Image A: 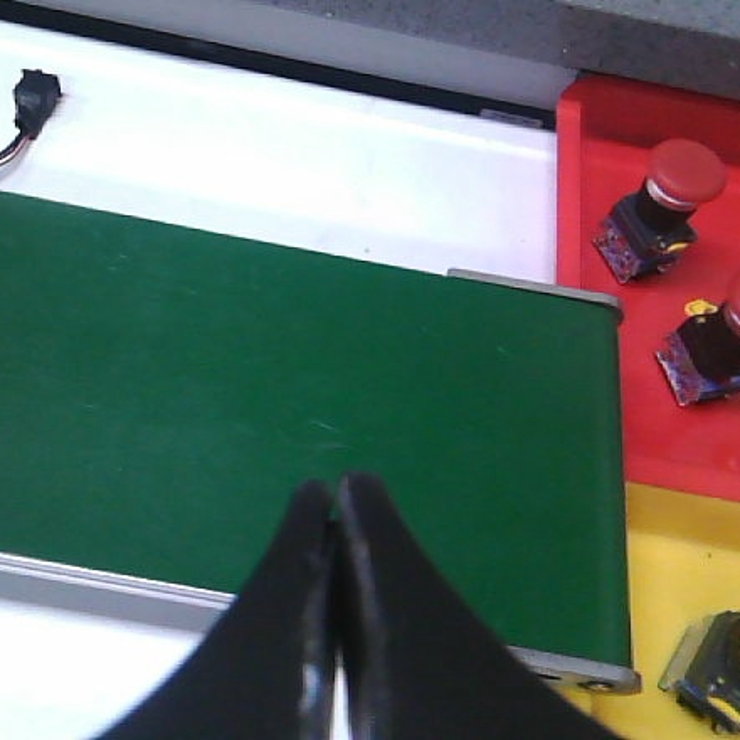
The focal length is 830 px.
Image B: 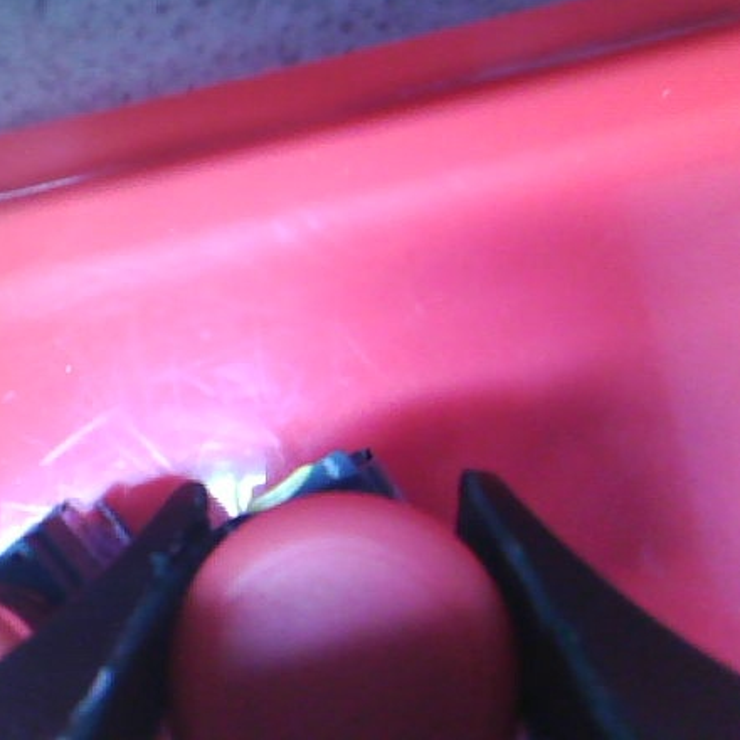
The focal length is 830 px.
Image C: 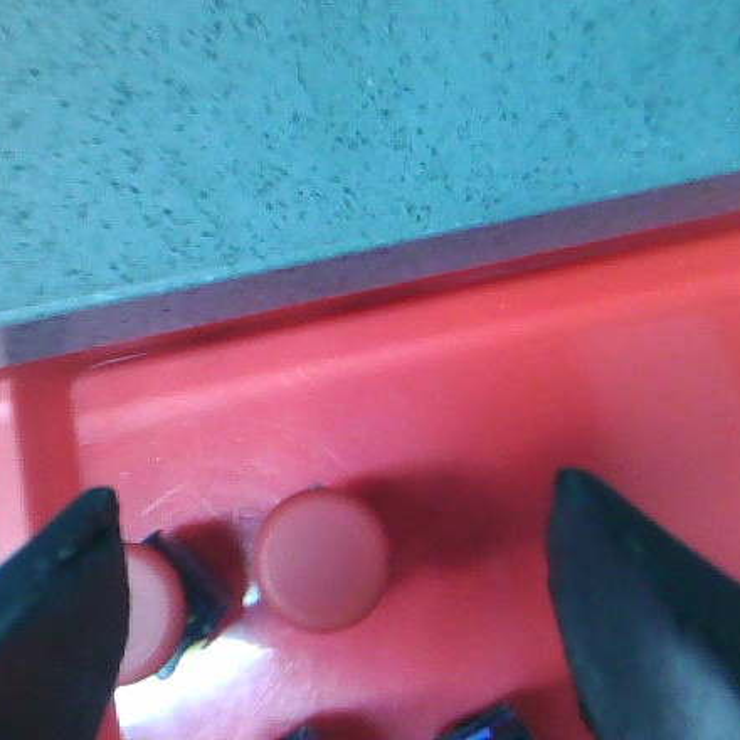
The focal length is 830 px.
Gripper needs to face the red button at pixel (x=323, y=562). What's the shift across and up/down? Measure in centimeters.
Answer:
That's 0.5cm left and 7.1cm down.
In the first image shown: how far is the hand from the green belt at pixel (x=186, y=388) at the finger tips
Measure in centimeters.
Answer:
20.9cm away.
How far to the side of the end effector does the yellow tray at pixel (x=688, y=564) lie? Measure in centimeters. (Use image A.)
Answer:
About 15.6cm right, I think.
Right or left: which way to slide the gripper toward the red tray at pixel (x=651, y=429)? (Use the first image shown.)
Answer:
Going by the photo, right.
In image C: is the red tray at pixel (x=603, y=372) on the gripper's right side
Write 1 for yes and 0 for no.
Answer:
1
